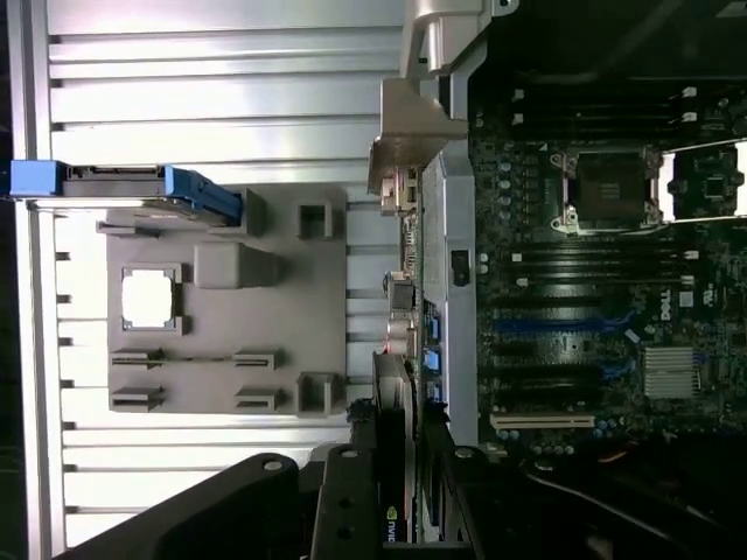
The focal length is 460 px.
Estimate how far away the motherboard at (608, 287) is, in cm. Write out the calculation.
Actual size ≈ 29.7 cm
Opposite edges: (607, 88), (610, 438)
Size in the image = √((610 - 607)² + (438 - 88)²) = 350 px
Distance = focal length · actual size / size in the image = 460 · 29.7 / 350 = 39.0 cm
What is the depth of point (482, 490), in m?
0.091
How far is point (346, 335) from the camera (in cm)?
41.2
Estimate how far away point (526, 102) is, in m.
0.386
